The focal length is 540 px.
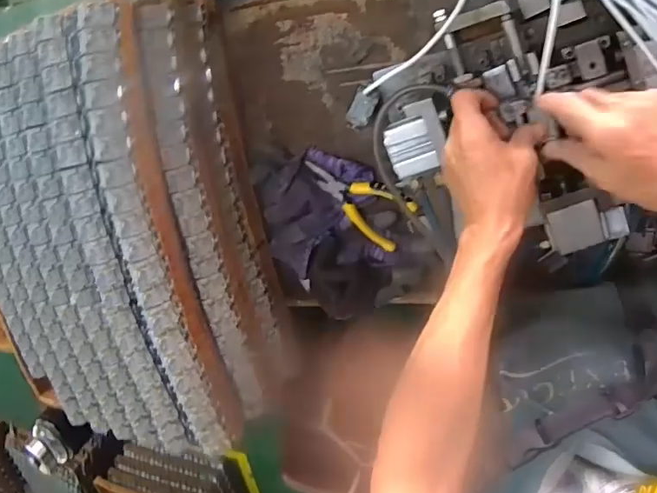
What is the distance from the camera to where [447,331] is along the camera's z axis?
1.323ft

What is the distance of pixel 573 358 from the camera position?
395 mm

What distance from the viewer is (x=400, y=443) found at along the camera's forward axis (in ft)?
1.235

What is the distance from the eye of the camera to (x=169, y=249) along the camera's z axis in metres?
0.518

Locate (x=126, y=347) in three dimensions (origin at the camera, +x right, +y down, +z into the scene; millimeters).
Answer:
(-220, 111, 539)

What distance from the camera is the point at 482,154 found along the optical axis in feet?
1.381

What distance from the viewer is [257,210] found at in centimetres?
66.7

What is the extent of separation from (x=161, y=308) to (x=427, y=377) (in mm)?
271

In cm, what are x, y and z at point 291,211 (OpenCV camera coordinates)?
(-4.4, -4.0, 63.4)

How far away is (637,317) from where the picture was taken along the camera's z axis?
393 mm

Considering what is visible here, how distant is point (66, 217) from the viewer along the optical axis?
0.511m

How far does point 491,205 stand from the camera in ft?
1.370

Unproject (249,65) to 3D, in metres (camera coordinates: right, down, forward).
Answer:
(-0.102, -0.212, 0.620)
